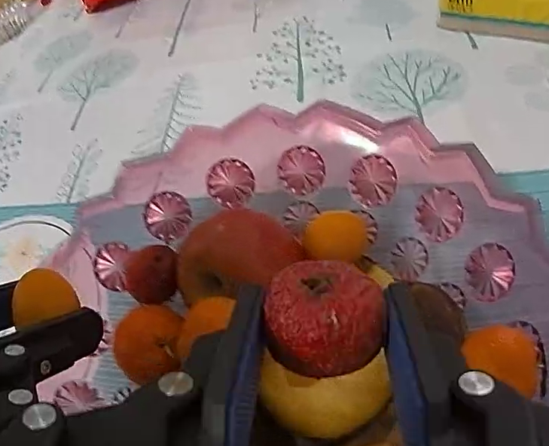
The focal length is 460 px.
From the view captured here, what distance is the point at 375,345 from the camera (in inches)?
4.19

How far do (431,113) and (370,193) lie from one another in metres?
0.12

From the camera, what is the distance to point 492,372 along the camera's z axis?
15.6 cm

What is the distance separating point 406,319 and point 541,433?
0.138ft

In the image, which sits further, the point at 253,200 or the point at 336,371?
the point at 253,200

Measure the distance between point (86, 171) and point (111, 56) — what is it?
175mm

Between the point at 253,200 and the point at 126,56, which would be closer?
the point at 253,200

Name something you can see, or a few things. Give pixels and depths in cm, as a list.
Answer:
- yellow apple [322,400]: 18.1 cm
- small red apple [326,319]: 10.5 cm
- bowl [510,200]: 20.1 cm

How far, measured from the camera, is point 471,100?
0.33m

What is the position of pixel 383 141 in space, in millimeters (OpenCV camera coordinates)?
(60, -45, 247)

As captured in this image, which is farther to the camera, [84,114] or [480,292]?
[84,114]

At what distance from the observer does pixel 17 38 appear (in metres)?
0.58

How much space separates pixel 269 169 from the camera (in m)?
0.27

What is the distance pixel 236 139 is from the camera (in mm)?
269

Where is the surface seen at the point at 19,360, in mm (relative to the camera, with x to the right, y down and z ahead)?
(-78, 43, 120)

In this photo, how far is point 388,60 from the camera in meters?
0.38

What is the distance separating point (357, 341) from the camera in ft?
0.34

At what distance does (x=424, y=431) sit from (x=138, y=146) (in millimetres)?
352
